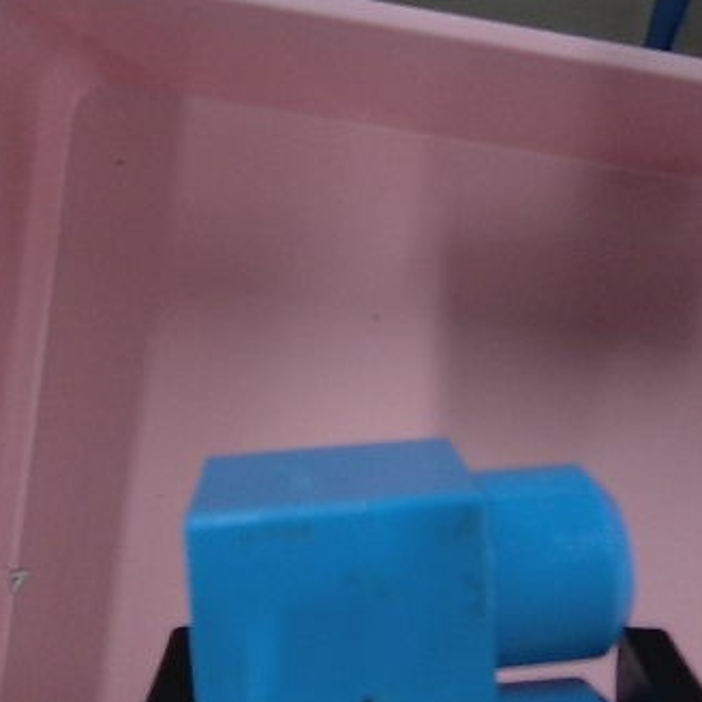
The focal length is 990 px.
In the left-right direction, the pink box at [212, 215] is displaced from the claw by 5.3 centimeters to the left.
The forward offset of the pink box at [212, 215] from the gripper's fingertips along the gripper's axis is 12.3 centimeters.
